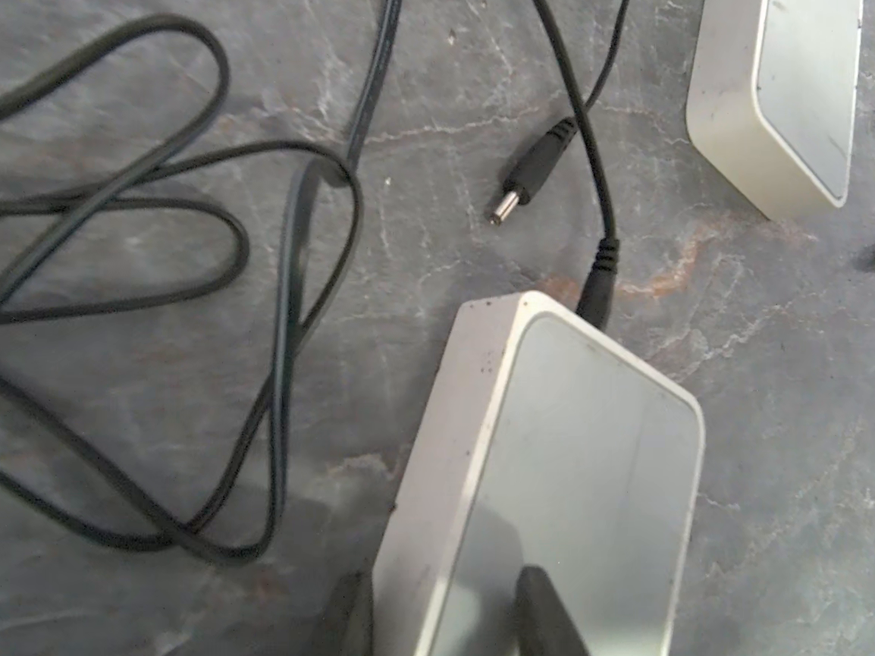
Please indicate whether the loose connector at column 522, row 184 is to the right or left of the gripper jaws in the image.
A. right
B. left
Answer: A.
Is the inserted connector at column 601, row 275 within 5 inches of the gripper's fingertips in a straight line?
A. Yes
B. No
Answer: A.
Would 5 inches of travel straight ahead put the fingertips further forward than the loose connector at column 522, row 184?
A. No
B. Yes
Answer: B.
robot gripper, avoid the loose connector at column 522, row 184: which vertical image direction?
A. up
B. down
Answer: B.
